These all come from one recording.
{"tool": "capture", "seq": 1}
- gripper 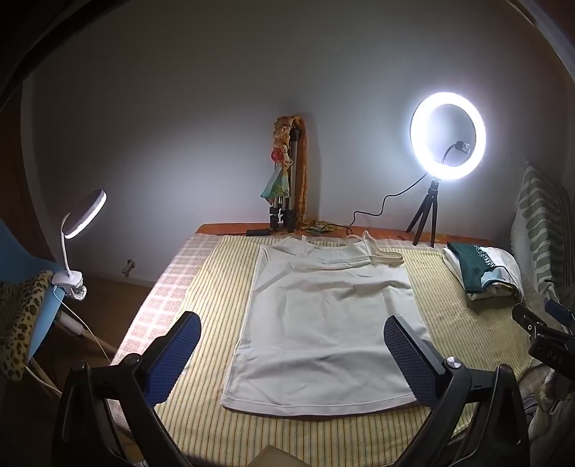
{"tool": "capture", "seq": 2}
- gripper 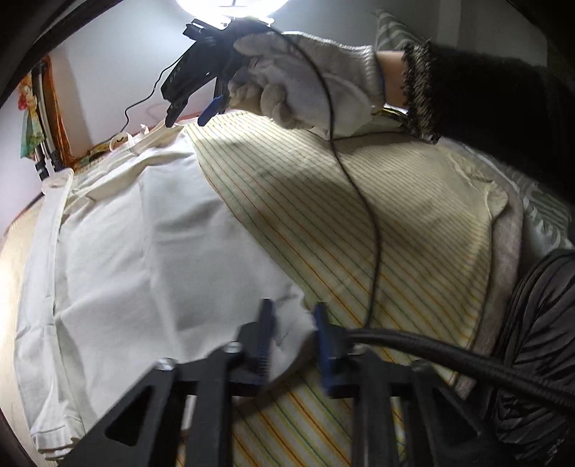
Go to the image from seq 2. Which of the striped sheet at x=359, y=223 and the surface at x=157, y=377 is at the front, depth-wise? the surface at x=157, y=377
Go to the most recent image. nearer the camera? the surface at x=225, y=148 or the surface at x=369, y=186 the surface at x=369, y=186
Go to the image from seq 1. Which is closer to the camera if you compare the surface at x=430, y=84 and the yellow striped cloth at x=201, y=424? the yellow striped cloth at x=201, y=424
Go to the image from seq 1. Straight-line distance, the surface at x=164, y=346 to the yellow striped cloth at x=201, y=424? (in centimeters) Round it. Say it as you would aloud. twenty-eight centimetres
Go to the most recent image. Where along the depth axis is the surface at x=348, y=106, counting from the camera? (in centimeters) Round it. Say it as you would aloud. sixteen centimetres
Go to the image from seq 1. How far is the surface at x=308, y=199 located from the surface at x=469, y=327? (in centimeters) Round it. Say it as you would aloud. fifty-nine centimetres
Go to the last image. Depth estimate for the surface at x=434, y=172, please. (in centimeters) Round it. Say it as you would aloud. twenty-nine centimetres
